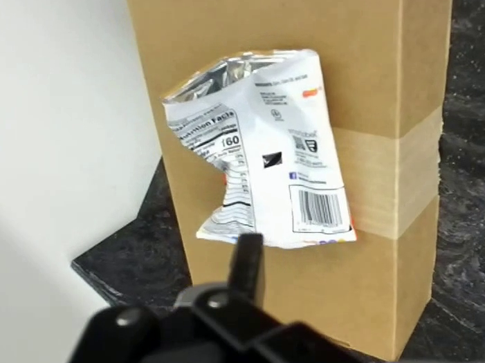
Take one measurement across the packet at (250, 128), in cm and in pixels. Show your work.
Real span: about 13.7 cm
Edge pixels: (236, 57), (275, 247)
Apparent span = sqrt((275 - 236)^2 + (247 - 57)^2) = 194 px
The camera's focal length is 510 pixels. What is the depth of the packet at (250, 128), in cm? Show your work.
Distance from the camera = focal length * real span / apparent span = 510 * 13.7 / 194 = 36.0 cm
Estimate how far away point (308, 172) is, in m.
0.338
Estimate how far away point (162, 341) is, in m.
0.109
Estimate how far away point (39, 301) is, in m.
0.558
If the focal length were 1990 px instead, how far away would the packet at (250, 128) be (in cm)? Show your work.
Distance from the camera = focal length * real span / apparent span = 1990 * 13.7 / 194 = 140.5 cm
